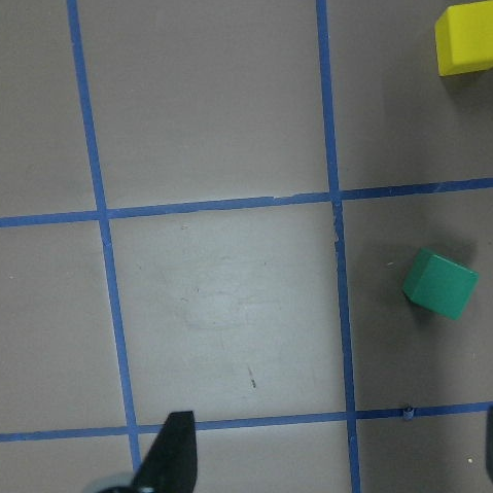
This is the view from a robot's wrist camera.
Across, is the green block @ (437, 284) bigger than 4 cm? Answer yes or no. Yes
